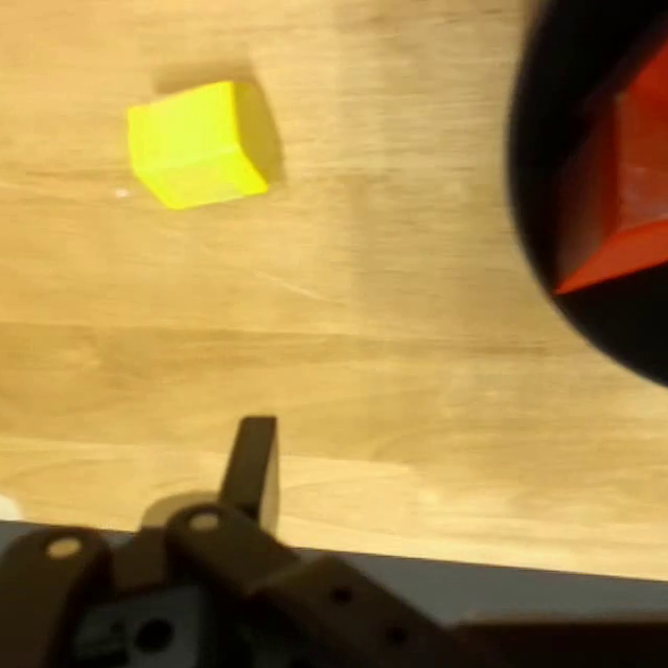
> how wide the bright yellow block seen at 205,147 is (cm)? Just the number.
5.2
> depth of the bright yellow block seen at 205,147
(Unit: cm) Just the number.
25.8
